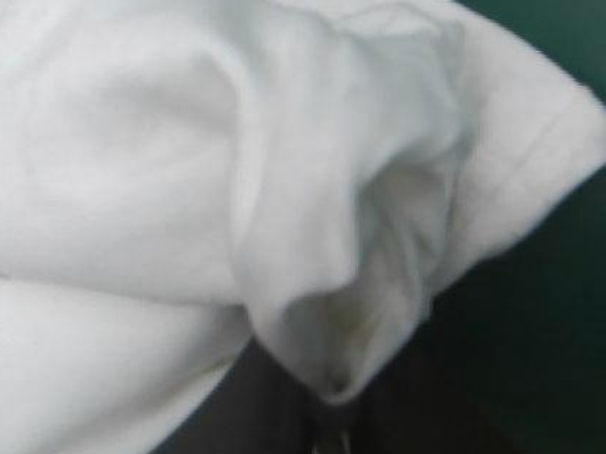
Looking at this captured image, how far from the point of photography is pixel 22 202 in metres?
0.128

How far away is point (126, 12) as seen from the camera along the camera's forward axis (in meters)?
0.119

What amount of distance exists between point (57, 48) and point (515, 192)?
3.19 inches

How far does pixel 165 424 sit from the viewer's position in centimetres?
13.8

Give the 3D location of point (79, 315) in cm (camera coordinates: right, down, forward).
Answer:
(-4.1, 1.6, 13.7)

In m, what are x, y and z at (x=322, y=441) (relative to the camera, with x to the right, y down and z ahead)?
(0.003, 0.033, 0.116)

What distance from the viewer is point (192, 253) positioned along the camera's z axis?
0.392 ft

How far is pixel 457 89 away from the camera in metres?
0.109

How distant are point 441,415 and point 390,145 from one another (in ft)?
0.124

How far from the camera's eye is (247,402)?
8.5cm

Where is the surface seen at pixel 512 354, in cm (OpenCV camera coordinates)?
(3.5, 2.1, 12.2)

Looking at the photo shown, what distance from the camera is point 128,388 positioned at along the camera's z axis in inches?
5.32

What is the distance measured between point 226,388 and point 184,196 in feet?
0.126

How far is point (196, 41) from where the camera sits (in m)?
0.108

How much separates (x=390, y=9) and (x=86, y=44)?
5.1 cm

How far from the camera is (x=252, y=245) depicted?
0.345 ft

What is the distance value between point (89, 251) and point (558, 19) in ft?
0.280
